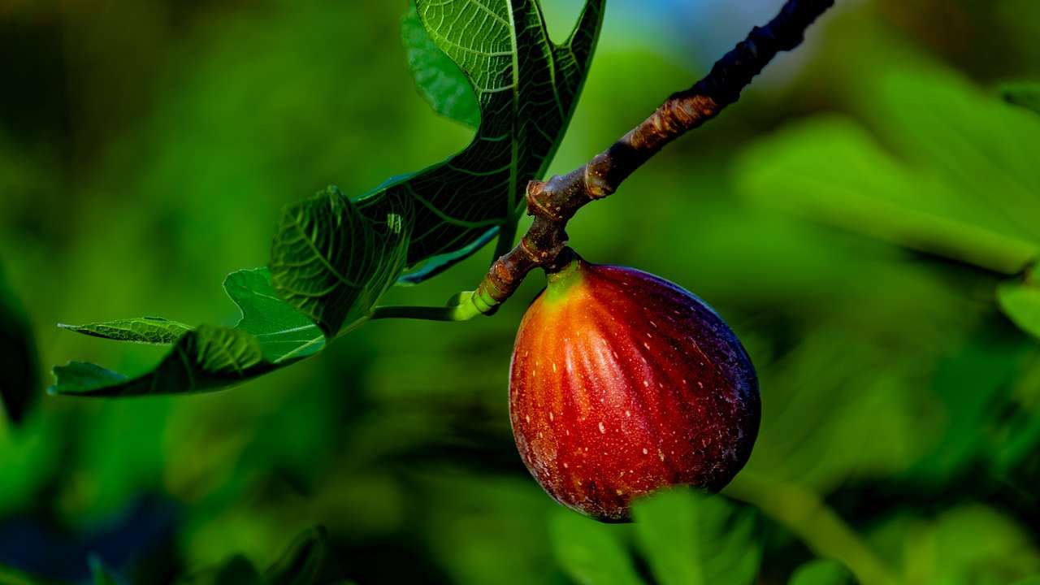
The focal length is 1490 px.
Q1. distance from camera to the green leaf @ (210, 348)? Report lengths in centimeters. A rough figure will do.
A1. Approximately 25cm

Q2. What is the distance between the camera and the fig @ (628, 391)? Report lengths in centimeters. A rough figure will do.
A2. Approximately 27cm

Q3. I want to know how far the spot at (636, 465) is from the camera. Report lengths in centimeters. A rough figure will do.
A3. Approximately 27cm

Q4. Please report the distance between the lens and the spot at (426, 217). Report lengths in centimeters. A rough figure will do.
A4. Approximately 29cm

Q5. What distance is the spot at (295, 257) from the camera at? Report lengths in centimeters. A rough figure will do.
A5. Approximately 25cm

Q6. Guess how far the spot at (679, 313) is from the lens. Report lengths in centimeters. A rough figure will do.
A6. Approximately 28cm

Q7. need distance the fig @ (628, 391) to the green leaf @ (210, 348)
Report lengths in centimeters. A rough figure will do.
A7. Approximately 8cm

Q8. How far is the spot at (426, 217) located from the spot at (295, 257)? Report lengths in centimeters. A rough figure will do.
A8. Approximately 5cm

